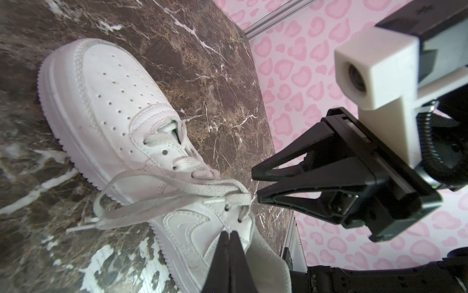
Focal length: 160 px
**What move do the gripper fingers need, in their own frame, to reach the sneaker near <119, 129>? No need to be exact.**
left by 3 in, up by 2 in and forward by 2 in

